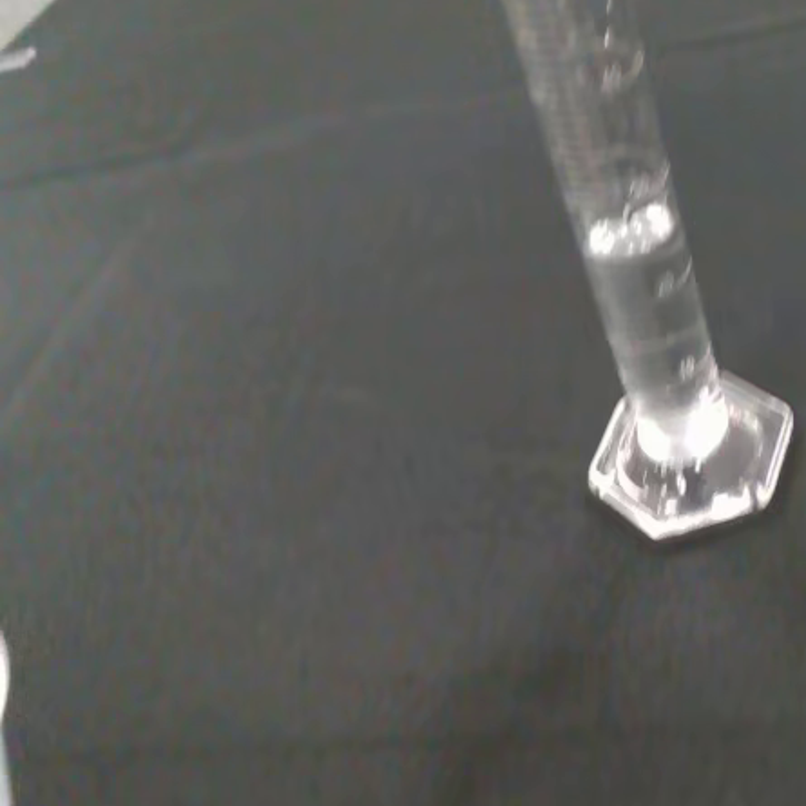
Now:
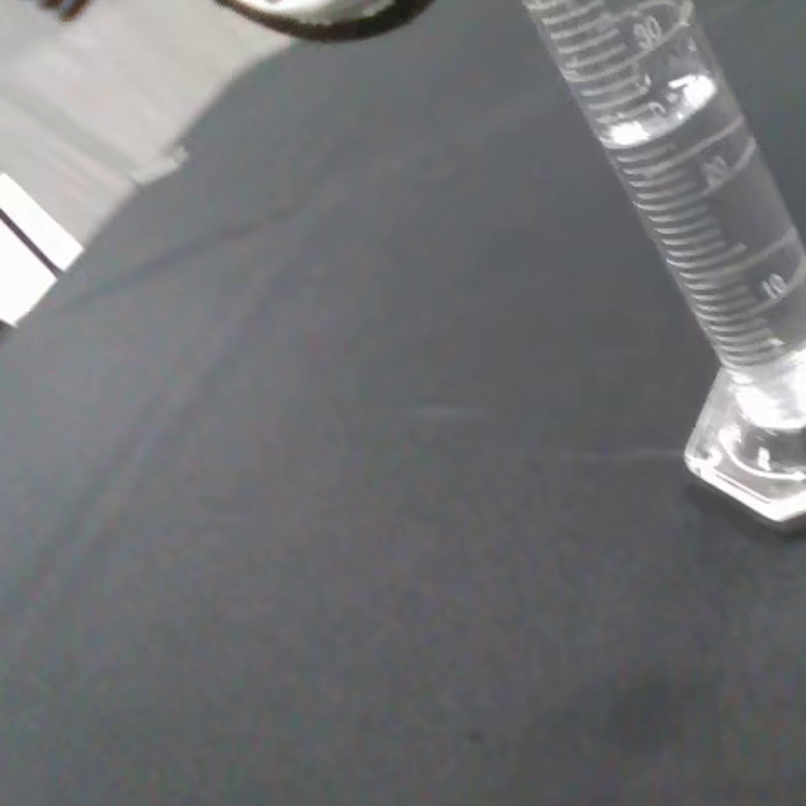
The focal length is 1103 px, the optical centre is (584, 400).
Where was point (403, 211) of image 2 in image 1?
[302, 183]
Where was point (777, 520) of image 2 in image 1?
[656, 537]
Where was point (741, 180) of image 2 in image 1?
[680, 290]
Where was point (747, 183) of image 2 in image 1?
[682, 290]
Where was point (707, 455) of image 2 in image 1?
[605, 473]
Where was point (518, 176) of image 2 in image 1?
[422, 176]
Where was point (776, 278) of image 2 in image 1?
[690, 358]
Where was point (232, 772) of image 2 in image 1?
[178, 691]
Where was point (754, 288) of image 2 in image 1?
[673, 365]
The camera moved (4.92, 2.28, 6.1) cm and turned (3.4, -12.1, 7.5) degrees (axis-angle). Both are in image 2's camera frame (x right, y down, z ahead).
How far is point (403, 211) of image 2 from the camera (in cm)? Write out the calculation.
Same point in image 1: (302, 183)
Lens distortion: small
Corrected for the turn = (302, 183) rotated by (-3.4, 12.1, -7.5) degrees = (521, 278)
Shift in x = 521 − 403 = 118 px
Pixels from centre = 521 − 584 = -63 px
Depth = (focal length × move right − pixels from centre × move ahead) / shift = (1103 × 4.92 − (-63) × 6.1) / 118 = (5426.76 − (-384.3)) / 118 = 5811.06 / 118 = 49.2 cm
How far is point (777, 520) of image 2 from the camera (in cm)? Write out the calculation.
Same point in image 1: (656, 537)
Lens distortion: small
Corrected for the turn = (656, 537) rotated by (-3.4, 12.1, -7.5) degrees = (921, 584)
Shift in x = 921 − 777 = 144 px
Pixels from centre = 921 − 584 = 337 px
Depth = (focal length × move right − pixels from centre × move ahead) / shift = (1103 × 4.92 − 337 × 6.1) / 144 = (5426.76 − 2055.7) / 144 = 3371.06 / 144 = 23.4 cm
